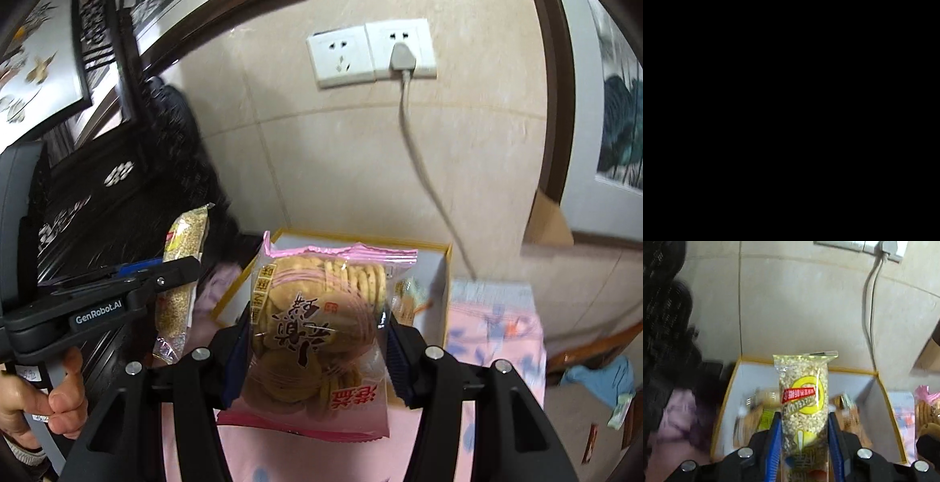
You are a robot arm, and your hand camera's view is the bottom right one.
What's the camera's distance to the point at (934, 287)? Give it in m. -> Roughly 0.317 metres.
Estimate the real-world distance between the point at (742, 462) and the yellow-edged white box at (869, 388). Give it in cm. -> ~43.0 centimetres
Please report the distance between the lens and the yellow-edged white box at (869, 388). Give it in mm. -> Maybe 442 millimetres.
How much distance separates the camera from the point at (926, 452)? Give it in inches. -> Looks like 4.0 inches.
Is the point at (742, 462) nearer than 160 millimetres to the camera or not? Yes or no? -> yes
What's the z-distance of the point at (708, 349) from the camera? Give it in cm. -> About 44.0 centimetres from the camera.
